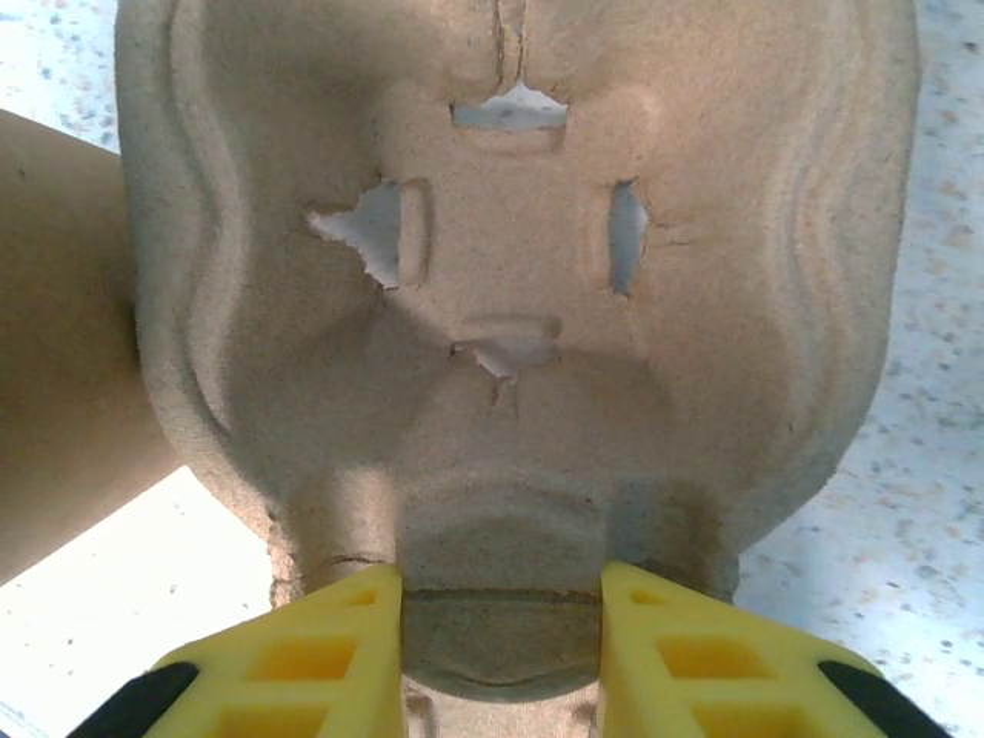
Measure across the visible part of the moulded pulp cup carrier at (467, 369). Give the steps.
True size ≈ 10.0 cm
Endpoints: (143, 369), (881, 369)
Size in the image = 881 - 143 = 738 px
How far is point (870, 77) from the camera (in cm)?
7.4
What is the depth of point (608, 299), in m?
0.116
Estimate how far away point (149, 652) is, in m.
0.163
